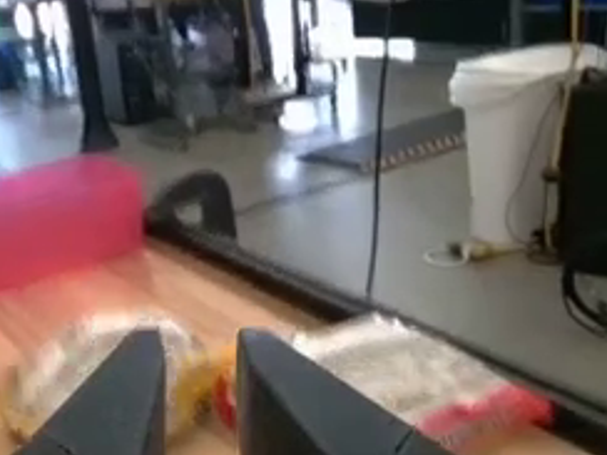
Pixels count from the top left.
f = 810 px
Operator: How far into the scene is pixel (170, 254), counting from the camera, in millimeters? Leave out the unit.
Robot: 709
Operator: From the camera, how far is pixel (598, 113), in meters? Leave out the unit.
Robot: 2.524
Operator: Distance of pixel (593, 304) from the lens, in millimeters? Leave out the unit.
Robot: 2511
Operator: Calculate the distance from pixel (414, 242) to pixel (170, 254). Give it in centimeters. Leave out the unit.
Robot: 247.1
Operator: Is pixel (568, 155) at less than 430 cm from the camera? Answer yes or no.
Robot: yes
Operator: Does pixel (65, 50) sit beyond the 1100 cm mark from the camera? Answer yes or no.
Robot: no
